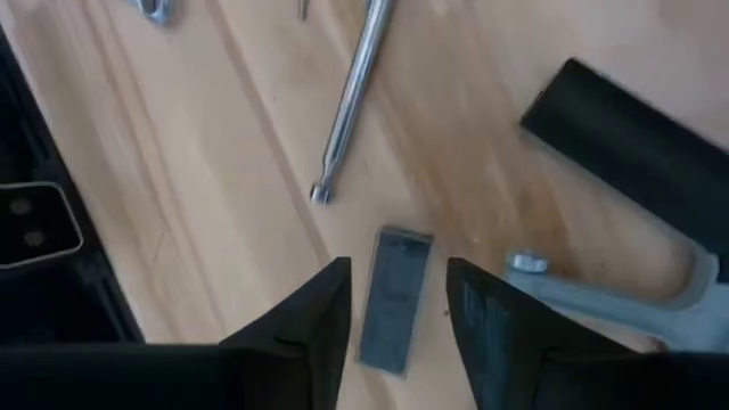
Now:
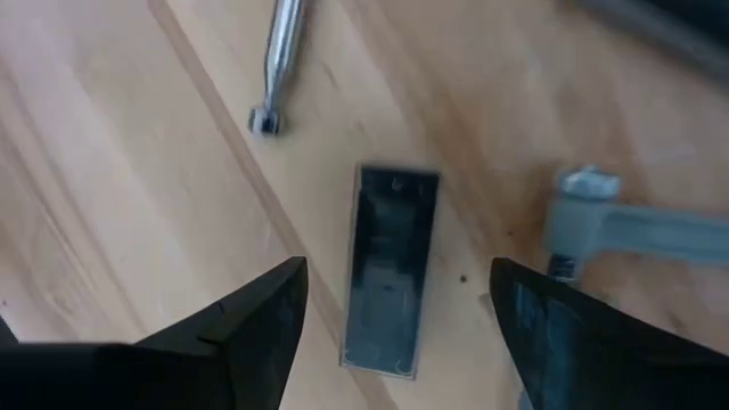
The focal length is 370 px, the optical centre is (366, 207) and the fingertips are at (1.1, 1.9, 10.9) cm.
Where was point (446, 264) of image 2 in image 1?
[433, 302]
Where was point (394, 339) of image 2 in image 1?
[393, 348]
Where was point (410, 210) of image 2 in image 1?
[410, 262]
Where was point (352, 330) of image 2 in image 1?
[365, 340]
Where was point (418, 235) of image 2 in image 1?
[414, 279]
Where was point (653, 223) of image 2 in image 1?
[570, 293]
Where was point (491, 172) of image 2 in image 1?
[469, 244]
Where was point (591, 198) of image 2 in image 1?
[528, 272]
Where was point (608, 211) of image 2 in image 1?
[540, 281]
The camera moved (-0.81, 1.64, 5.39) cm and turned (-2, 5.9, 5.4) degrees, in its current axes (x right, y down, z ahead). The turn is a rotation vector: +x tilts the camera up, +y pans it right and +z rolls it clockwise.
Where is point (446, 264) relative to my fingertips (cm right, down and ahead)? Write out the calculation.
In image 1: (433, 302)
Lens distortion: small
Without the rotation = (433, 302) rotated by (2, -5.9, -5.4) degrees = (402, 282)
Shift in x = 402 - 446 = -44 px
Pixels from centre = 402 - 366 = 36 px
Depth = (focal length * move right - pixels from centre * move ahead) / shift = (370 * (-0.81) - 36 * 5.39) / (-44) = (-299.7 - 194.04) / (-44) = -493.74 / (-44) = 11.2 cm
Right of the camera = (x - centre x) * depth / focal length = (446 - 366) * 11.2 / 370 = 2.4 cm
Down from the camera = (y - centre y) * depth / focal length = (264 - 207) * 11.2 / 370 = 1.7 cm
Offset = (right, down, depth) - fingertips = (2.4, 1.7, 11.2) - (1.1, 1.9, 10.9) = (1.3, -0.2, 0.3) cm
Would the fingertips close on that exact spot? yes
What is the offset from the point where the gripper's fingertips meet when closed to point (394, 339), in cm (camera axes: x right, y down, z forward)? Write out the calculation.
In image 1: (393, 348)
Lens distortion: small
Without the rotation = (393, 348) rotated by (2, -5.9, -5.4) degrees = (367, 332)
Shift in x = 367 - 394 = -27 px
Pixels from centre = 367 - 366 = 1 px
Depth = (focal length * move right - pixels from centre * move ahead) / shift = (370 * (-0.81) - 1 * 5.39) / (-27) = (-299.7 - 5.39) / (-27) = -305.09 / (-27) = 11.3 cm
Right of the camera = (x - centre x) * depth / focal length = (394 - 366) * 11.3 / 370 = 0.9 cm
Down from the camera = (y - centre y) * depth / focal length = (339 - 207) * 11.3 / 370 = 4.0 cm
Offset = (right, down, depth) - fingertips = (0.9, 4.0, 11.3) - (1.1, 1.9, 10.9) = (-0.2, 2.1, 0.4) cm
Would the fingertips close on that exact spot? no
